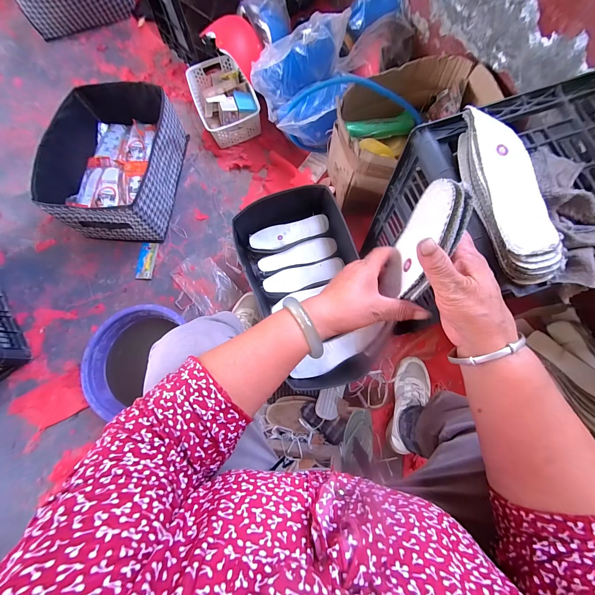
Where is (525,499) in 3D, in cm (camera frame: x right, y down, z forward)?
(20.3, 18.0, 24.5)

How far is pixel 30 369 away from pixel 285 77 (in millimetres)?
1118

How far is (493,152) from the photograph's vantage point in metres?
0.34

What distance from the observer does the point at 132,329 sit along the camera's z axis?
2.582 ft

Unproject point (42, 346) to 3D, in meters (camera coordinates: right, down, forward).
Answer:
(-0.773, 0.149, 0.839)

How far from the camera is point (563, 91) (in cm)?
41.1

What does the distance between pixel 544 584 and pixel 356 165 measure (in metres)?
0.72

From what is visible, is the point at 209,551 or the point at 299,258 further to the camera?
the point at 299,258

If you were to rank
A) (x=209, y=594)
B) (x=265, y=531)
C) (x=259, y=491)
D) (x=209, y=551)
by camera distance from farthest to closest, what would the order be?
(x=259, y=491) → (x=265, y=531) → (x=209, y=551) → (x=209, y=594)

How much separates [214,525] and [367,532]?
0.12m

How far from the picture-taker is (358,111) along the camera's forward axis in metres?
0.71

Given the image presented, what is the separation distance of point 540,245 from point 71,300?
3.790 feet

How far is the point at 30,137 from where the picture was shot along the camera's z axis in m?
1.04

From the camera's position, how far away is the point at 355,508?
238 mm

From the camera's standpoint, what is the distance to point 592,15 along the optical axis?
0.49 metres

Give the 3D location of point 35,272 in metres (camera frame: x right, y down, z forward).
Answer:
(-0.841, -0.081, 0.886)

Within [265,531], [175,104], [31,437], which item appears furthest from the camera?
[175,104]

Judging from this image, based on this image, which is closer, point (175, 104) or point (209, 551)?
point (209, 551)

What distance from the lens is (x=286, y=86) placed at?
2.494 ft

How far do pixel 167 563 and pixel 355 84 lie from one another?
2.886 feet

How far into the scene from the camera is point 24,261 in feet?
2.94

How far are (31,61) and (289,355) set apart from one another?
5.654 feet

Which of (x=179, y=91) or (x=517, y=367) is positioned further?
(x=179, y=91)
